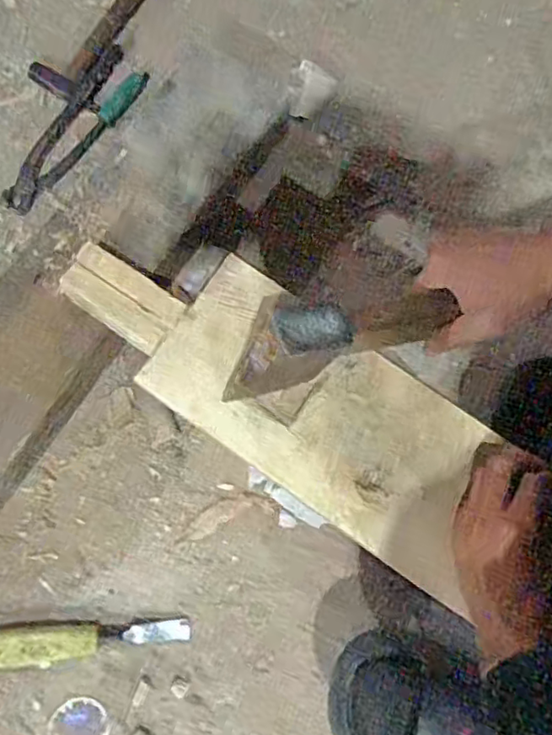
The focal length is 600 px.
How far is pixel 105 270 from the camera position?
0.496 m

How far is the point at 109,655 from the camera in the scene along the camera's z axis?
0.564m

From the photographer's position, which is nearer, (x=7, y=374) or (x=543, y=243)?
(x=7, y=374)

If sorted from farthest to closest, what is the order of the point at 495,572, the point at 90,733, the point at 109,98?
the point at 109,98
the point at 90,733
the point at 495,572

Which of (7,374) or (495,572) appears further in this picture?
(7,374)

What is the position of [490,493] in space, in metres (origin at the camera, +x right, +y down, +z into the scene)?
(0.164, 0.097, 0.469)

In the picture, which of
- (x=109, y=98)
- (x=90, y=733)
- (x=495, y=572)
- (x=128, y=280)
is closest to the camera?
(x=495, y=572)

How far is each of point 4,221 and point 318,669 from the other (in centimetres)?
54.8

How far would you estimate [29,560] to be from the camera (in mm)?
569

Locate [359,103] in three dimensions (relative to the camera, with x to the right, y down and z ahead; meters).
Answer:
(0.092, -0.294, 0.657)

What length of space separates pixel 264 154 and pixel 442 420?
1.096 feet

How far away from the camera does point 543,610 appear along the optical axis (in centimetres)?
42.2

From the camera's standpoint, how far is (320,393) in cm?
49.3

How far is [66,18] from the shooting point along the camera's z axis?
0.683 m

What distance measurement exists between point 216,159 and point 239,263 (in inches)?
5.94

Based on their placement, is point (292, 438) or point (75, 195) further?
point (75, 195)

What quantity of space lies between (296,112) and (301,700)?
0.590 meters

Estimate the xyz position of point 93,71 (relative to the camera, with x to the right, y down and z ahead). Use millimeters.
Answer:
(-206, -335, 658)

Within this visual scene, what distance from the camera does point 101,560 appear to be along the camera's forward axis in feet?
1.892

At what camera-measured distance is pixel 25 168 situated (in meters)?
0.628

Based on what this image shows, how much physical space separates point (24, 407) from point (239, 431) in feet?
0.679

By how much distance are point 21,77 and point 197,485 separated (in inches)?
19.66

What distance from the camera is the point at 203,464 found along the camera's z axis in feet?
1.933
